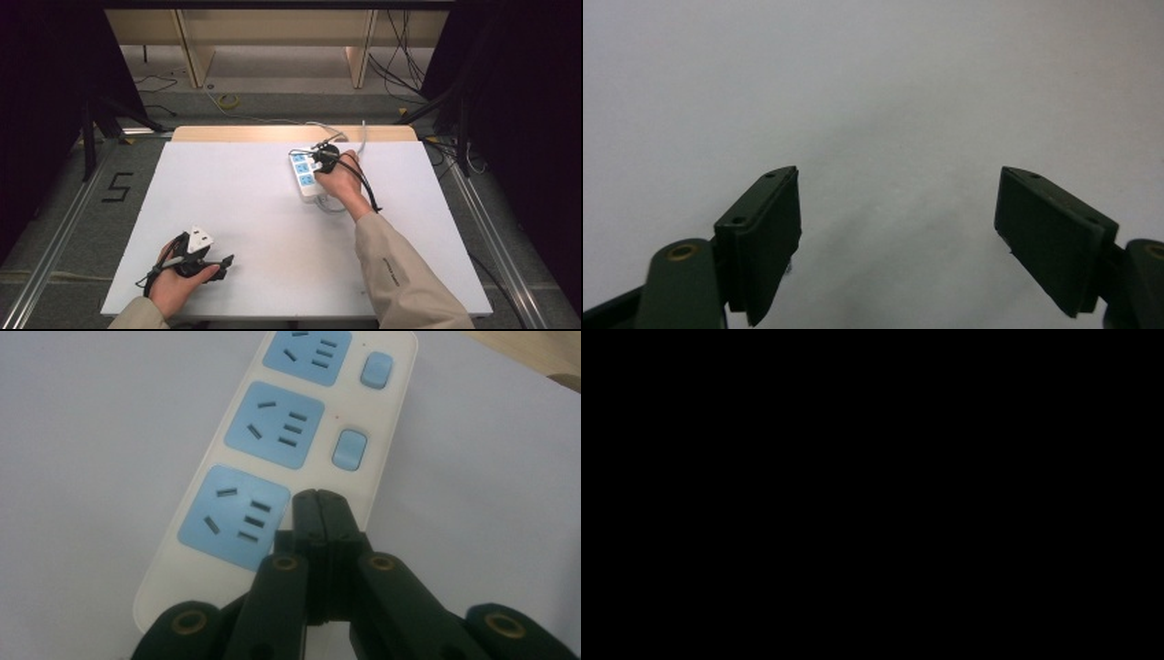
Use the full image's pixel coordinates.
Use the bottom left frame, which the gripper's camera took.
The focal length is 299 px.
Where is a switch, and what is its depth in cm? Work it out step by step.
Location: (350, 450)
Edges: (336, 445), (362, 454)
Size in pixels = sqrt((362 - 336)**2 + (454 - 445)**2) = 28 px
True size ~ 1.1 cm
Distance = focal length * true size / size in pixels = 299 * 1.1 / 28 = 11.7 cm
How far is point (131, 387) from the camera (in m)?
0.163
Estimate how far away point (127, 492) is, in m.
0.146
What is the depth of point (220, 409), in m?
0.161
